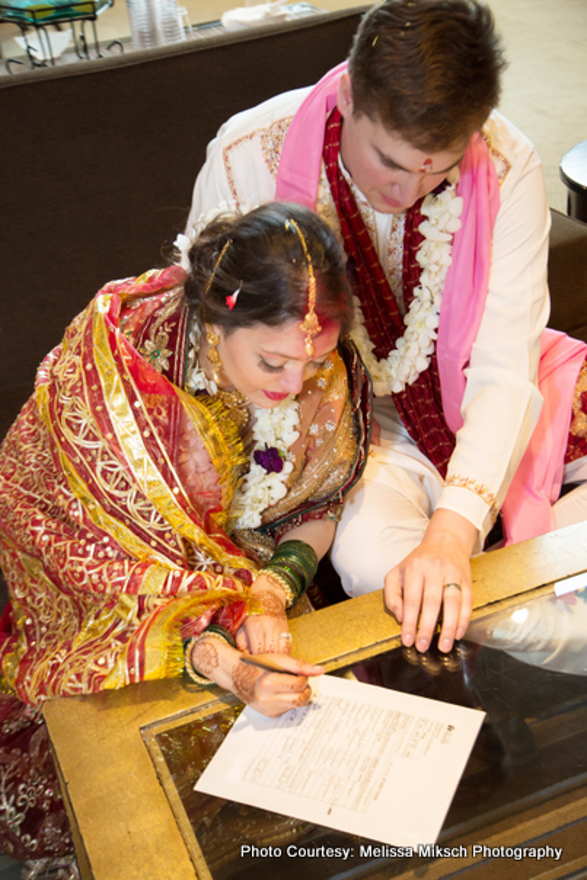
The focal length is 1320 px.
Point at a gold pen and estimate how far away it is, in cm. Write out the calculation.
Location: (265, 665)
Opposite edges: (239, 657), (296, 673)
Size in pixels = √((296 − 239)² + (673 − 657)²) = 59 px
Actual size ≈ 6.0 cm
Depth = focal length × actual size ÷ size in pixels = 1320 × 6.0 ÷ 59 = 134.2 cm
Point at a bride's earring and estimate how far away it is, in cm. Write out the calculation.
Location: (213, 353)
Opposite edges: (209, 324), (217, 383)
Size in pixels = √((217 − 209)² + (383 − 324)²) = 60 px
Actual size ≈ 7.1 cm
Depth = focal length × actual size ÷ size in pixels = 1320 × 7.1 ÷ 60 = 156.2 cm
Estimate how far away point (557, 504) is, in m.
1.756
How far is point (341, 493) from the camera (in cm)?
167.3
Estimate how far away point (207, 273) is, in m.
1.511
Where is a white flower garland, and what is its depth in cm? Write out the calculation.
Location: (421, 300)
Opposite edges: (383, 394), (456, 175)
Size in pixels = √((456 − 383)² + (394 − 175)²) = 231 px
Actual size ≈ 30.2 cm
Depth = focal length × actual size ÷ size in pixels = 1320 × 30.2 ÷ 231 = 172.6 cm
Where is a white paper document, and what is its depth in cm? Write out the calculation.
Location: (350, 761)
Opposite edges: (207, 767), (466, 758)
Size in pixels = √((466 − 207)² + (767 − 758)²) = 259 px
Actual size ≈ 24.8 cm
Depth = focal length × actual size ÷ size in pixels = 1320 × 24.8 ÷ 259 = 126.4 cm
